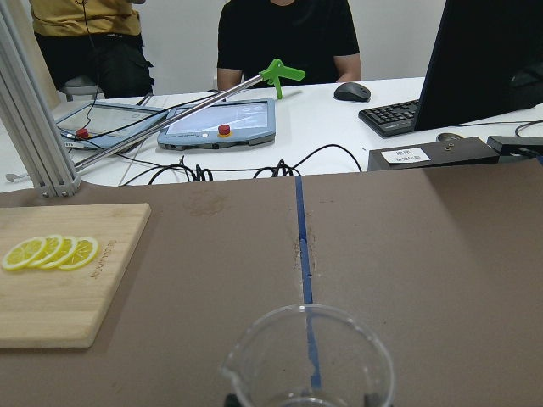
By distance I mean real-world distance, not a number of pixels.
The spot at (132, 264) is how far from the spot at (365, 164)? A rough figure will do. About 55cm, straight-line.
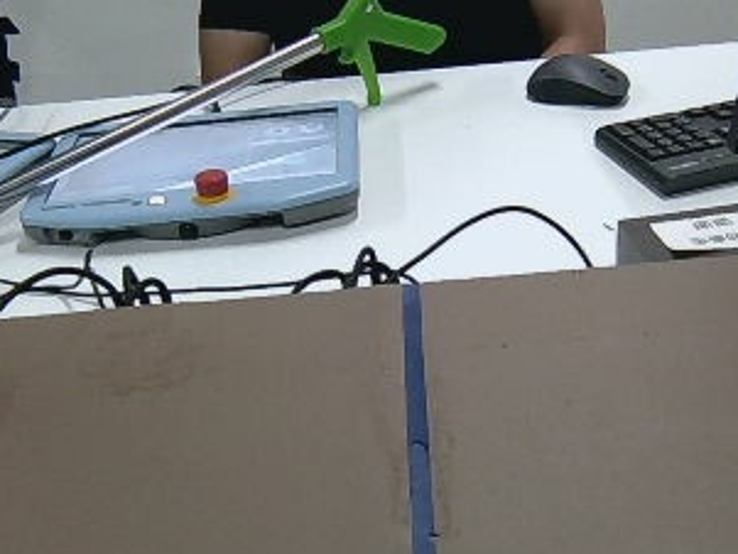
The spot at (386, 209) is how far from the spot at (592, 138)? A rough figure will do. About 23cm, straight-line.
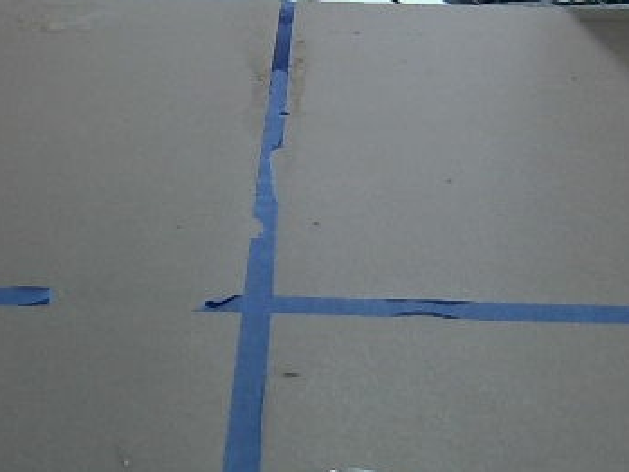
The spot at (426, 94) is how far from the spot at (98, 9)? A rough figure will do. About 26cm, straight-line.
